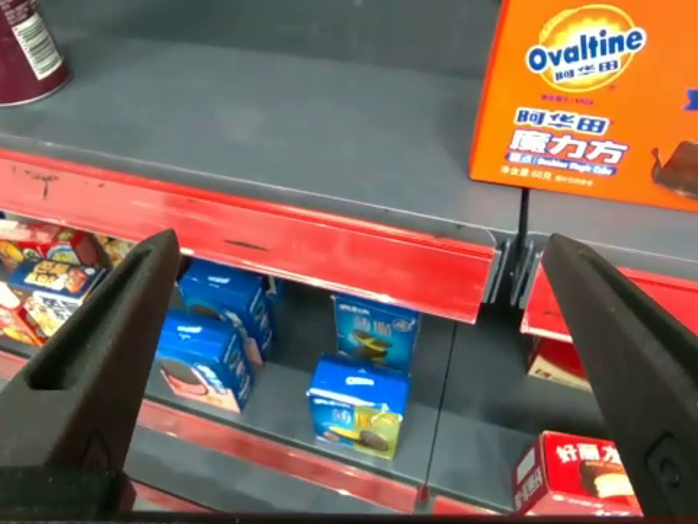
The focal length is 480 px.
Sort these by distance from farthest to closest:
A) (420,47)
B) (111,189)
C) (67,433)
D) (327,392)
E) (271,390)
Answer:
1. (271,390)
2. (327,392)
3. (420,47)
4. (111,189)
5. (67,433)

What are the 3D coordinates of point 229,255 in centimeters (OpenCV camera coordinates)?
(-7.0, -0.4, 27.5)

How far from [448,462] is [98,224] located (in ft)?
1.442

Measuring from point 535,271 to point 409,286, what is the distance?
60 millimetres

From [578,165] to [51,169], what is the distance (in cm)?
28.6

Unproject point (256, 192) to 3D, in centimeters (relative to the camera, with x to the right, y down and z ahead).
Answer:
(-5.0, -3.7, 25.5)

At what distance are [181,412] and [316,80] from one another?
1.462 ft

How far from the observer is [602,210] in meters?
0.228

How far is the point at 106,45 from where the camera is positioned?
0.369 meters

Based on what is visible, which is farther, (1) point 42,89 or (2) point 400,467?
(2) point 400,467

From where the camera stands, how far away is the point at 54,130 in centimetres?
29.7

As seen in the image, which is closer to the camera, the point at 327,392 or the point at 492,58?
the point at 492,58

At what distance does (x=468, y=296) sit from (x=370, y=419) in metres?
0.281

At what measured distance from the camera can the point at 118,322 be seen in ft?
0.285

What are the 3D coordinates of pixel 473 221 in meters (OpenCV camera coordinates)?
(0.059, -0.019, 0.231)

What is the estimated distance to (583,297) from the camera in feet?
0.343

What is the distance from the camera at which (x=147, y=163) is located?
27.1 cm

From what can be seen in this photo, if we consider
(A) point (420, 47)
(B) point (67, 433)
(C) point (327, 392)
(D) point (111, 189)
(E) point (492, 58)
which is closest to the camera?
(B) point (67, 433)

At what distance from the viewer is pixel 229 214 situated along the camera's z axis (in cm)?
25.6

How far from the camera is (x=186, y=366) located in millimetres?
518

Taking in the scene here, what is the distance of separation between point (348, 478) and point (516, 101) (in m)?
0.480

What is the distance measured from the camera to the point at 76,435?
0.070 metres
